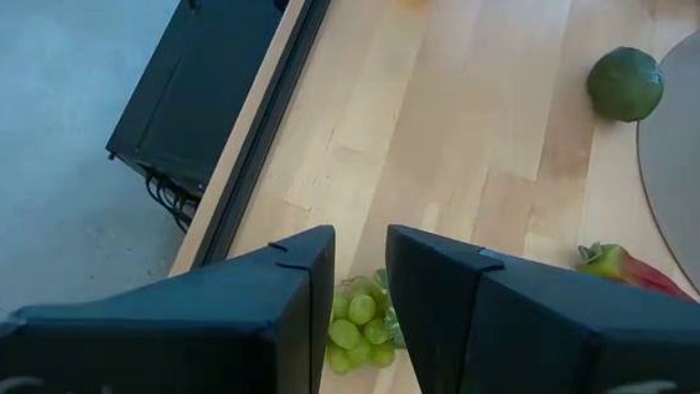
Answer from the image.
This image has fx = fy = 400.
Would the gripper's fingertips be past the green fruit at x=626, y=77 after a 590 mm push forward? Yes.
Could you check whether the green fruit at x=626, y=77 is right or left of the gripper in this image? Right.
